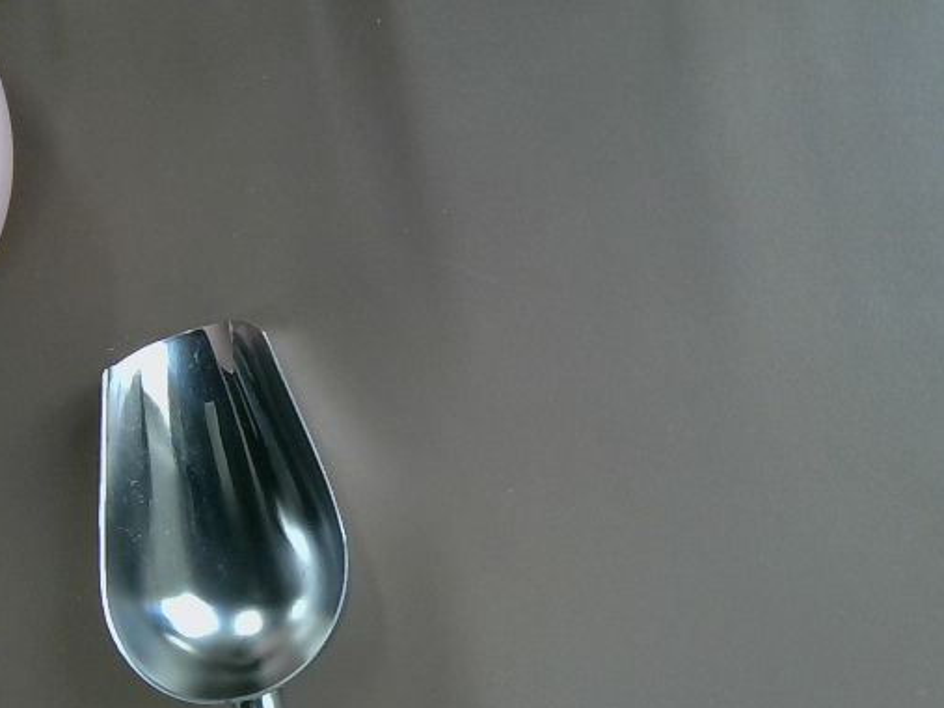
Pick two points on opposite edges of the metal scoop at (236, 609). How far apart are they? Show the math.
Physical size ≈ 9.3 cm
Opposite edges: (103, 609), (341, 609)
Apparent size = 341 - 103 = 238 px
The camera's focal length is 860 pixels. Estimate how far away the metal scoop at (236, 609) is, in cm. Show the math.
Distance from the camera = focal length · physical size / apparent size = 860 · 9.3 / 238 = 33.6 cm
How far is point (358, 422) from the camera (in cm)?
35.1
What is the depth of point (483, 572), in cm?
34.7
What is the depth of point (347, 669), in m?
0.356
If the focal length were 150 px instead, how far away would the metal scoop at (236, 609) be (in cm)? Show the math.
Distance from the camera = focal length · physical size / apparent size = 150 · 9.3 / 238 = 5.9 cm
